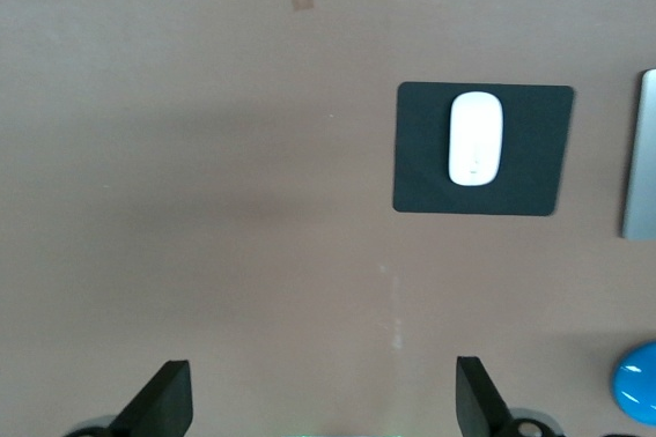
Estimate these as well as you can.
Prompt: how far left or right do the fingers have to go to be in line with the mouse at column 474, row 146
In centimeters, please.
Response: 15.4 to the right

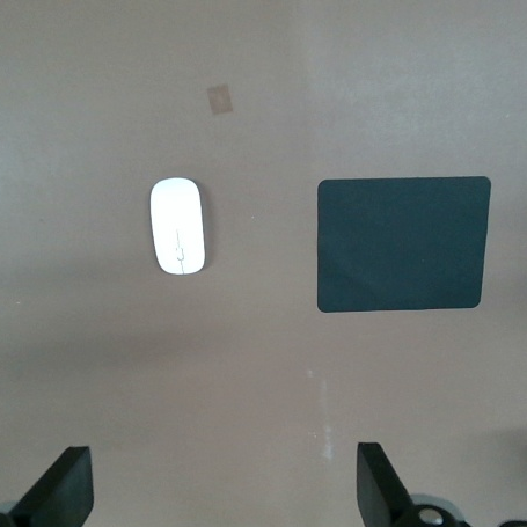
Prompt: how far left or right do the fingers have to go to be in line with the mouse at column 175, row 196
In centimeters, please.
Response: 8.3 to the left

